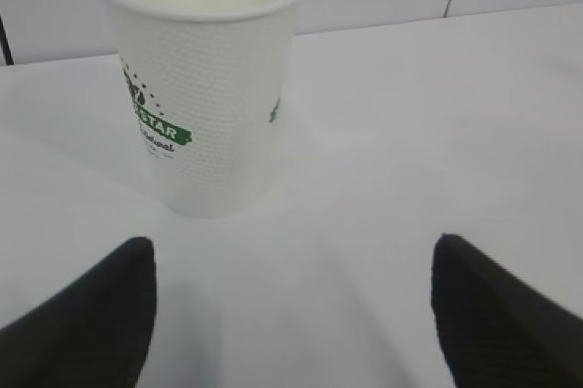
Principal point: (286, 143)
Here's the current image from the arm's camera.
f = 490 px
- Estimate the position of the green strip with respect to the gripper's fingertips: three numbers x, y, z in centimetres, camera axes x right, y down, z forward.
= [-4.8, -3.5, 8.9]
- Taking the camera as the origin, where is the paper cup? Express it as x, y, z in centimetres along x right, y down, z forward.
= [-2.3, -3.6, 18.1]
